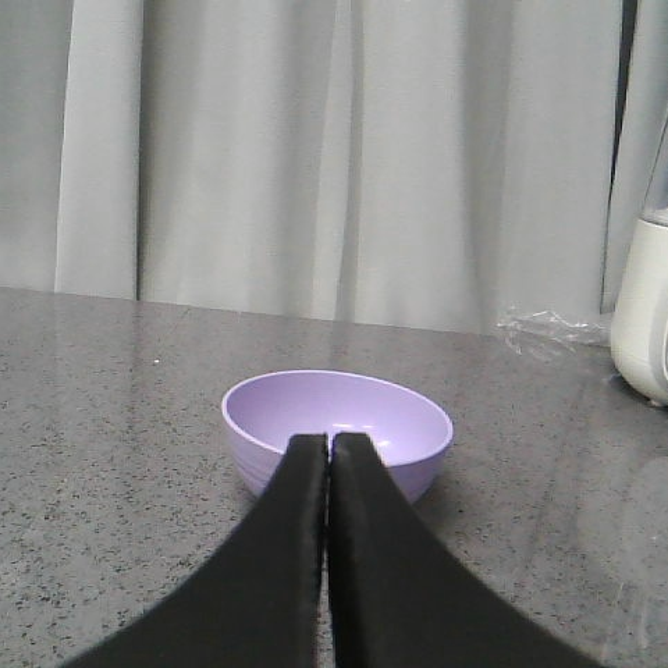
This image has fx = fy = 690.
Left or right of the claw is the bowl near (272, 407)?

left

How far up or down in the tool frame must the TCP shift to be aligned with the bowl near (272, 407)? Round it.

0.14 meters down

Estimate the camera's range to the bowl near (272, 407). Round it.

about 0.44 meters

